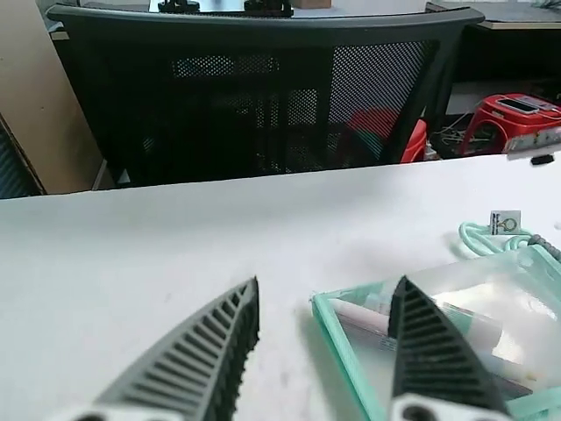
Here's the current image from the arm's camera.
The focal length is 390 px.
(1) How far away does the red stool at column 517, row 115 sit from the point where this was shot (inches)?
Solution: 54.3 inches
(2) how far away is point column 366, row 206 from the red stool at column 517, row 115
(Unit: inches)
Solution: 48.3 inches
(3) I want to know how far point column 362, row 176 is from the camera. (Unit: inches)
Solution: 19.4 inches
(4) Checking: how far is point column 268, row 342 from my camera right now (inches)?
Solution: 11.9 inches
(5) closer one? point column 366, row 206 / point column 92, row 160
Solution: point column 366, row 206
(6) Compare the depth of point column 23, row 367 and point column 445, row 42; which is closer to the camera?
Solution: point column 23, row 367
(7) How far does point column 382, row 224 lie from the point of view of this shot (inches)?
Solution: 16.5 inches
